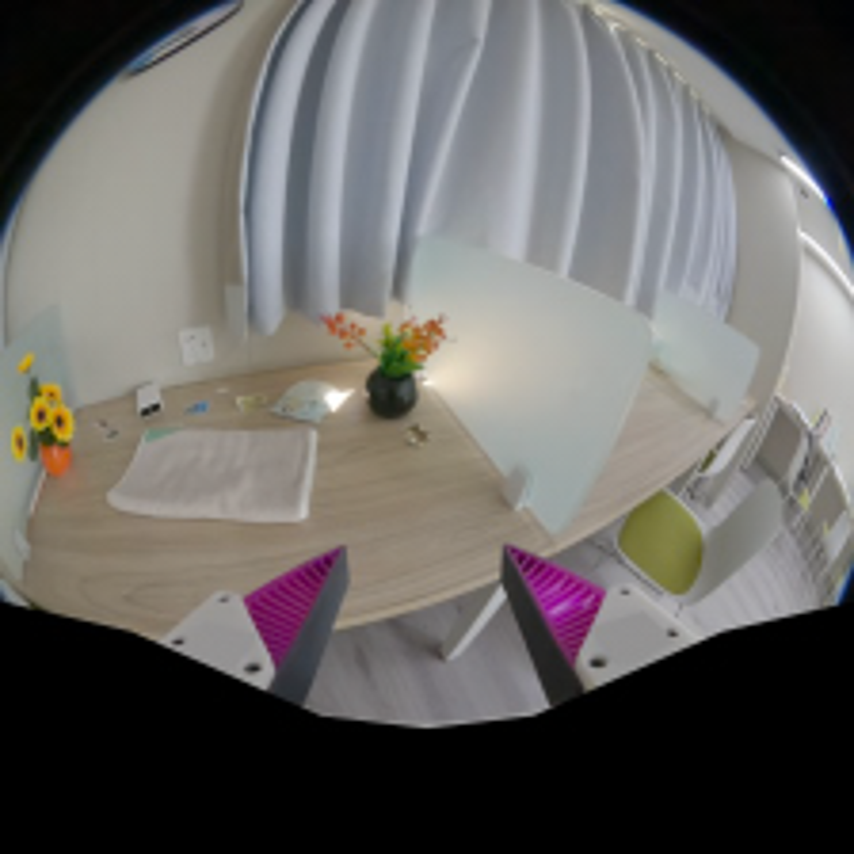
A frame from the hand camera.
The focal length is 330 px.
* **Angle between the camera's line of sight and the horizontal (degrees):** 36
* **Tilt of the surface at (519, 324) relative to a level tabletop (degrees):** 87
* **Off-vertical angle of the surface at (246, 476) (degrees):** 86
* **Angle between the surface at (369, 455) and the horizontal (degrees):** 0
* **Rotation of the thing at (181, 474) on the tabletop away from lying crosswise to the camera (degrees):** 11
